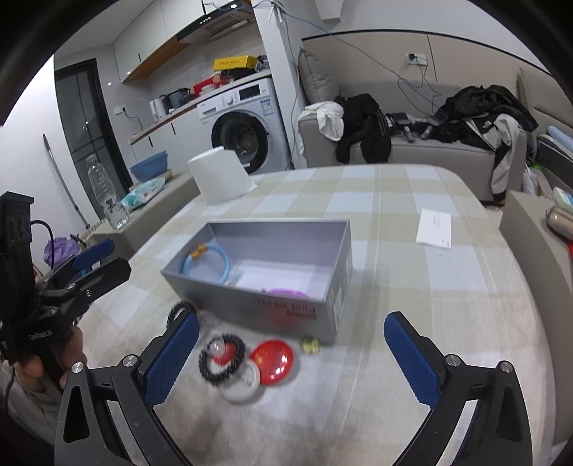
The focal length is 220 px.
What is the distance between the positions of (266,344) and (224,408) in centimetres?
7.1

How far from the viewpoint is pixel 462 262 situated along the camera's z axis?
0.202 m

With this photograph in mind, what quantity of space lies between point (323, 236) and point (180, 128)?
1.880 m

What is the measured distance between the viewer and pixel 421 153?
87.9cm

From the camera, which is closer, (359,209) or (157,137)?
(359,209)

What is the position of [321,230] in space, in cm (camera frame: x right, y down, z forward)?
(2.8, -1.8, 21.9)

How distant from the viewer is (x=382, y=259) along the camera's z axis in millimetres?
241

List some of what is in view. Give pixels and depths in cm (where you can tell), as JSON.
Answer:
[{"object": "white ring", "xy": [244, 391]}, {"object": "paper slip", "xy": [435, 228], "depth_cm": 25.9}, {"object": "purple ring", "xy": [287, 293]}, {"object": "grey open box", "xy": [251, 298], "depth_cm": 16.5}, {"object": "red badge", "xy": [274, 360], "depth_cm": 16.5}, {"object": "blue ring", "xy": [226, 267]}]

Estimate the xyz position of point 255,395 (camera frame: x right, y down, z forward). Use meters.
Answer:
(-0.031, 0.120, 0.150)

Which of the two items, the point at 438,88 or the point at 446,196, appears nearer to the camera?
the point at 446,196

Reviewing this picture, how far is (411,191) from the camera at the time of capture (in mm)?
351

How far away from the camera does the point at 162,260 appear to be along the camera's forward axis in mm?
352

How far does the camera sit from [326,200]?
0.382m

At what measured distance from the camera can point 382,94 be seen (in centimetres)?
120.0

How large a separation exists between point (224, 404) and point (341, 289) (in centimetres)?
14.4

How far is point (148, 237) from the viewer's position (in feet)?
1.584

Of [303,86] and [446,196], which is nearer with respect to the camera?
[446,196]

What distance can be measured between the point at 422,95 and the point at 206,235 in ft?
5.446
